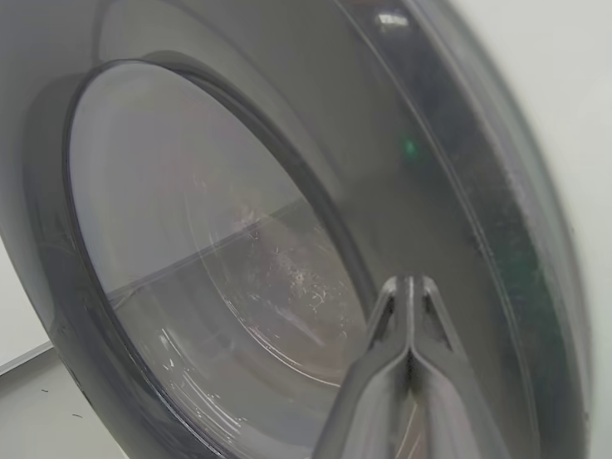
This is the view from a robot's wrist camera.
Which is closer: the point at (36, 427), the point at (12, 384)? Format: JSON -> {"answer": "point at (36, 427)"}
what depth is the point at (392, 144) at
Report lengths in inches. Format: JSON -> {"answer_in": 4.2}
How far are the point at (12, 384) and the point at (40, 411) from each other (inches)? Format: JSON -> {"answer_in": 5.3}
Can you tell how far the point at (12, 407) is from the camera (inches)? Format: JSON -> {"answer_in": 34.0}
